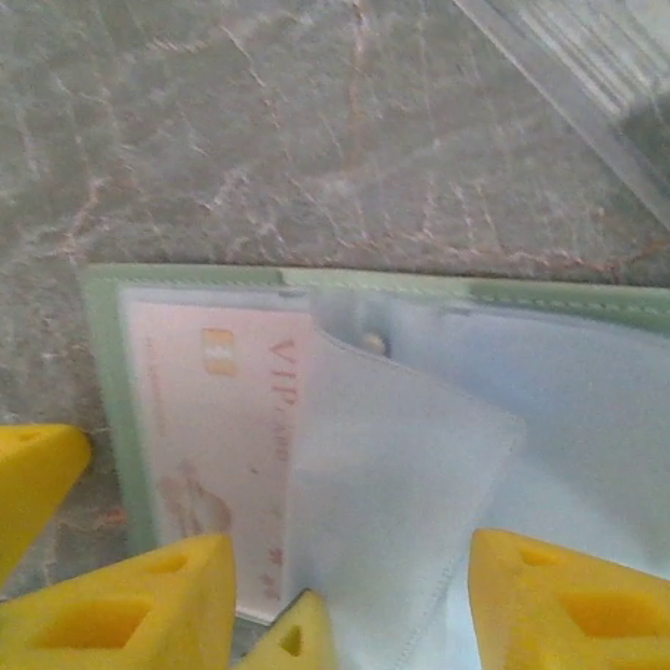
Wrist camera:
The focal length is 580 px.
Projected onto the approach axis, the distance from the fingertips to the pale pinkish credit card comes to 5.3 cm.
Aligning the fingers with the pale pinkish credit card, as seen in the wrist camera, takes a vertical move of 0.5 cm up.
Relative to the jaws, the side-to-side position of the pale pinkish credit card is 3.1 cm to the left.
